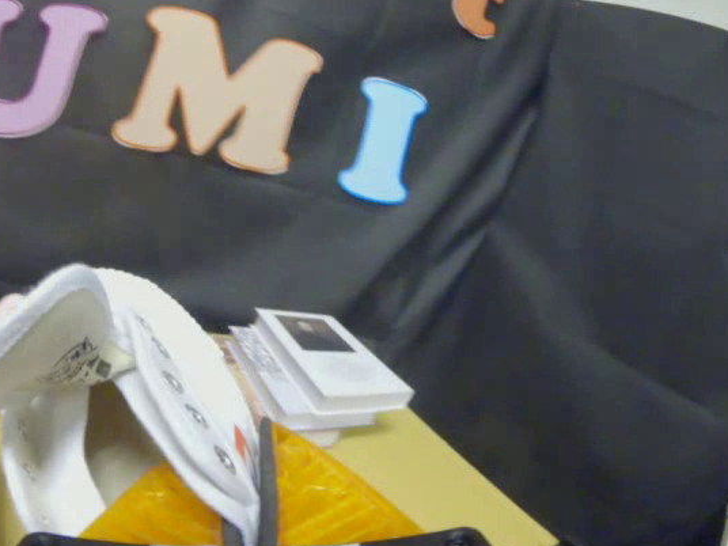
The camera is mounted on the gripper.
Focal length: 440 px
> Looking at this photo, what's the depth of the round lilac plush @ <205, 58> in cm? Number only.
Not in this picture
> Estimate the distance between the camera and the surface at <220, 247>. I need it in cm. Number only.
93
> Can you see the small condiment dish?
No
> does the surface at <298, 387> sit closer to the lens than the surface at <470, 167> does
Yes
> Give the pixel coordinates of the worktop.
<448, 489>
